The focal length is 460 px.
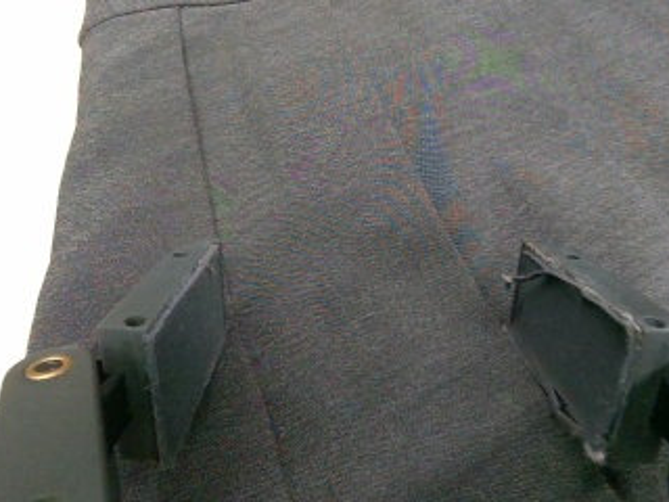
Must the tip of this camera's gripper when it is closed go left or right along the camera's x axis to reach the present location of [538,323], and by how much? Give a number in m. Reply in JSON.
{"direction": "right", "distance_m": 0.030}

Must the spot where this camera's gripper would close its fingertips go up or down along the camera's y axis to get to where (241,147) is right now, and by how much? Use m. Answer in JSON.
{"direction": "up", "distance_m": 0.039}

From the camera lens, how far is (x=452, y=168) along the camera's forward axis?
128 mm

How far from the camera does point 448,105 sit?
14.5cm

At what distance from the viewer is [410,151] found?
0.430 feet

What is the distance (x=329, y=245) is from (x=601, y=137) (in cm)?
9.3

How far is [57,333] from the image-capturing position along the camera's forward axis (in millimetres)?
93

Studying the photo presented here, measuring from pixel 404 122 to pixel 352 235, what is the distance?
0.148ft

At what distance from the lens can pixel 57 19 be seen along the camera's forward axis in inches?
6.72

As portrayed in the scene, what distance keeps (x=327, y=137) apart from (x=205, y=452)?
9.2 centimetres

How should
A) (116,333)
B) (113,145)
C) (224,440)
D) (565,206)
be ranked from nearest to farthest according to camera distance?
1. (116,333)
2. (224,440)
3. (565,206)
4. (113,145)

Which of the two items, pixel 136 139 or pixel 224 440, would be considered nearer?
pixel 224 440

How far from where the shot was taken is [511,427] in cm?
9.0

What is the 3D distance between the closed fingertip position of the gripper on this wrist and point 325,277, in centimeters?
1.2

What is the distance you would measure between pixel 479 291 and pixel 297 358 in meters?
0.044

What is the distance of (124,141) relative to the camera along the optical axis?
0.137 meters

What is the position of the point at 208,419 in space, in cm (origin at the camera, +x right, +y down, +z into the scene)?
(-2.4, 3.2, 8.6)

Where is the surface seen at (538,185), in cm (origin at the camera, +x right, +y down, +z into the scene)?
(5.4, -1.8, 12.0)

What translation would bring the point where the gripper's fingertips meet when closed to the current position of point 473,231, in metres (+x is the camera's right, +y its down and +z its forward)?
(0.024, -0.012, -0.004)

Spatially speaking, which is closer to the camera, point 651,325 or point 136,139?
point 651,325

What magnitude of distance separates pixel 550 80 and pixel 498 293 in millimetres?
94

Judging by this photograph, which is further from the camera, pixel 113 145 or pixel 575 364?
pixel 113 145

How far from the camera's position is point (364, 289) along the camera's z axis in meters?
0.114

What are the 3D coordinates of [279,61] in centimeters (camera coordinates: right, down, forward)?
(-1.9, -6.5, 15.7)

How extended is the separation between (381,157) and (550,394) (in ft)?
0.256

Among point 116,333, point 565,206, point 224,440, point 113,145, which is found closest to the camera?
point 116,333

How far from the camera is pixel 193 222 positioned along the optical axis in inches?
4.50
